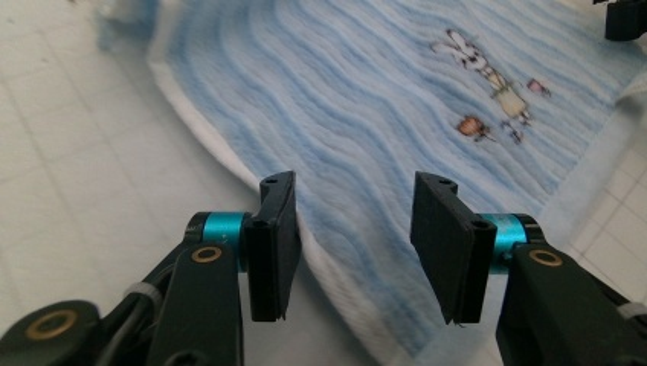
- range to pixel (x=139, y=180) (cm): 11.5
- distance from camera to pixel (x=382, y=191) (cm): 11.1
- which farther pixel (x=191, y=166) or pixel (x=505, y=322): pixel (x=191, y=166)
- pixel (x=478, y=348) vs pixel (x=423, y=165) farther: pixel (x=423, y=165)
